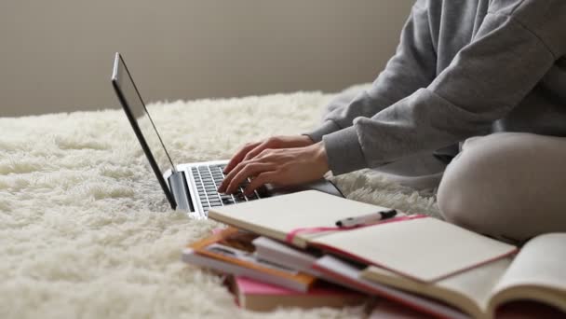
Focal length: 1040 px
Depth-wise, of the laptop at (x=186, y=176) and the black pen, the nearer is the black pen.
Taking the book at (x=365, y=243) as the reference, the laptop keyboard at (x=212, y=184) is farther away by 327 mm.
In the real scene, the laptop at (x=186, y=176) and the book at (x=365, y=243) are separated by 423 mm, point to point.
From the viewpoint of this photo, the pink notebook at (x=289, y=297) is 917 mm away.
The distance from the black pen at (x=367, y=218) to the laptop keyboard at (x=212, y=184) is 313 mm.
